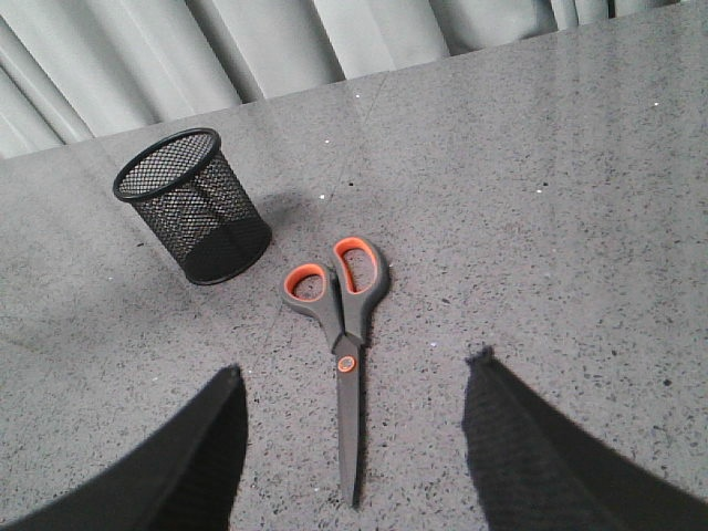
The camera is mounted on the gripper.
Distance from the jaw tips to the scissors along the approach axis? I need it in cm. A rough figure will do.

approx. 22 cm

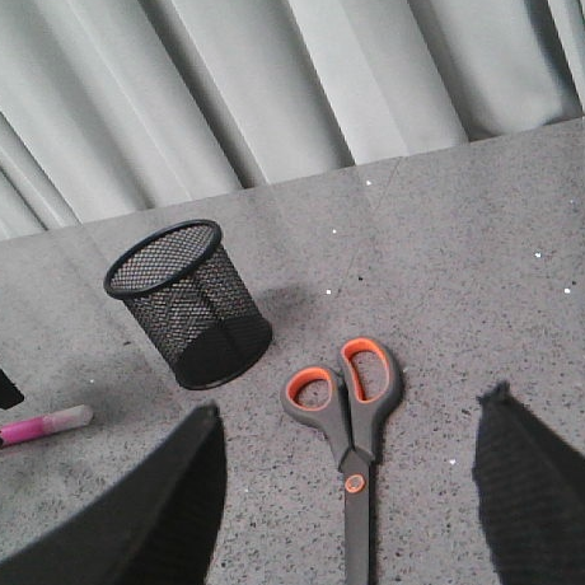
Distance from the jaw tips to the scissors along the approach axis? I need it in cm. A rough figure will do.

approx. 22 cm

